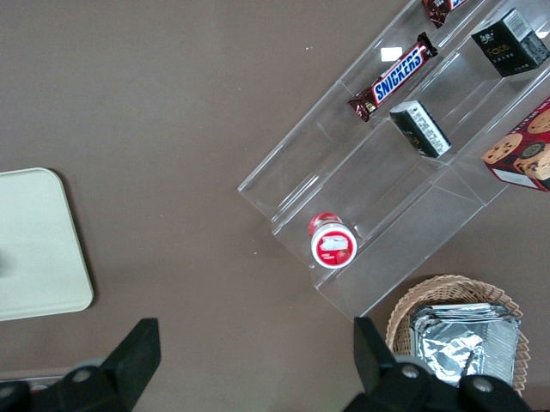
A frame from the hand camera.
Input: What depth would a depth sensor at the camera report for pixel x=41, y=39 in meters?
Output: ~0.514 metres
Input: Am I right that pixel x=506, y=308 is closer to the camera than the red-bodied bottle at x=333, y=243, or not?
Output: No
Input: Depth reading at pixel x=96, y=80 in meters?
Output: ~0.526 metres
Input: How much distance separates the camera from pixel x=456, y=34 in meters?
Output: ~0.498 metres
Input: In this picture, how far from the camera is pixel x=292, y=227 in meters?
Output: ~0.482 metres
